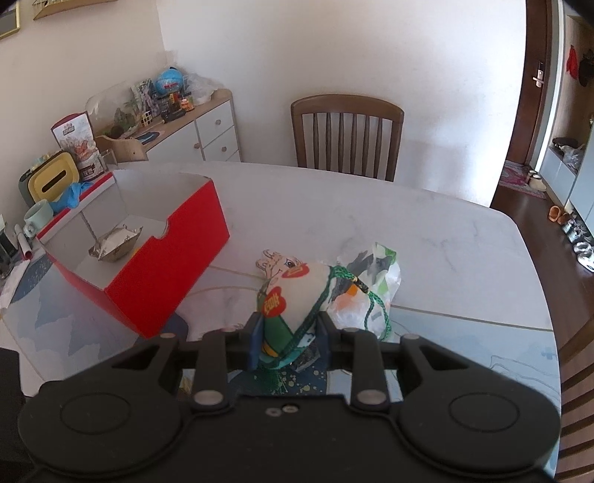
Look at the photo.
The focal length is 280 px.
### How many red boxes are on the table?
One

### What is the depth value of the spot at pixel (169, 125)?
Roughly 858 mm

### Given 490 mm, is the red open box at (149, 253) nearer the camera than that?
Yes

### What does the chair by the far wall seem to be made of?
Wood

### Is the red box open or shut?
Open

